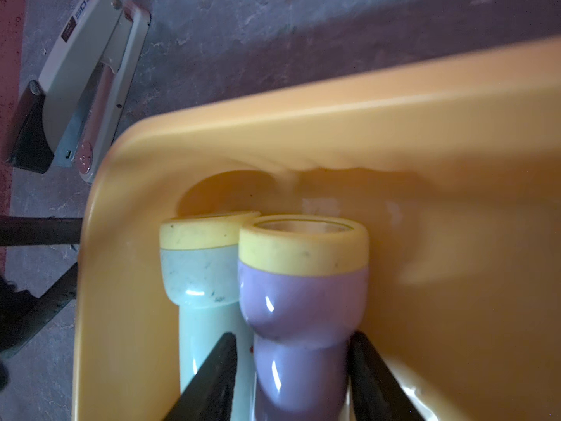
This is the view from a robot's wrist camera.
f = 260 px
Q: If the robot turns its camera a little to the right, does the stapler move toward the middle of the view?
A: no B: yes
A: A
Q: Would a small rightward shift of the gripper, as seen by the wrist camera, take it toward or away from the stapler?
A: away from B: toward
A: A
